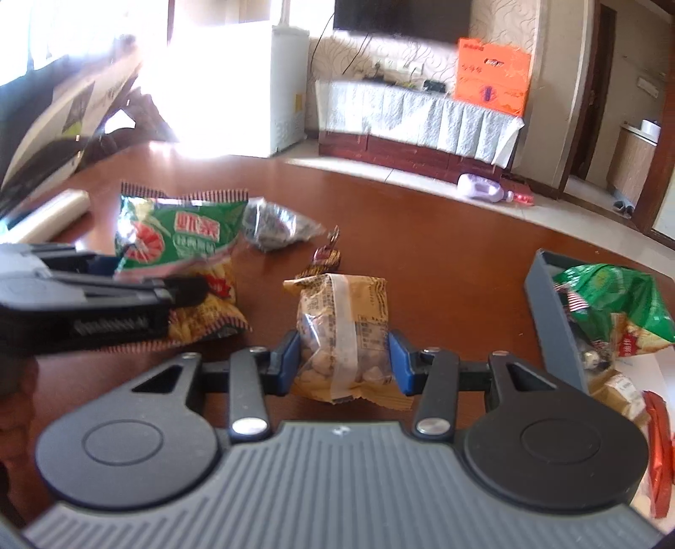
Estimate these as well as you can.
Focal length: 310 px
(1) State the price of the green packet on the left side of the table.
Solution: Can't tell from the photo.
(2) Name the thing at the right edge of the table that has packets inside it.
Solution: An open box
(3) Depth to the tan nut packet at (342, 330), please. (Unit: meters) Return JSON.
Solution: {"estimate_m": 0.129}
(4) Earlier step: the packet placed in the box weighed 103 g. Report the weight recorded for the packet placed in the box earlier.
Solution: 103 g
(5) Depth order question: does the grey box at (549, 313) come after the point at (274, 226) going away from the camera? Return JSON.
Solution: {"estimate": false}
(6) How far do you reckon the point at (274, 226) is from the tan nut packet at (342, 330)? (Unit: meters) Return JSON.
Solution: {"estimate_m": 0.188}
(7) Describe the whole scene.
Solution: A black gripper holds a tan, clear-wrapped packet over a brown table, with other snack packets and an open box nearby. Behind the table is a bright room with a low cabinet draped in a pale cloth, an orange box on top of it, and a doorway to the right.
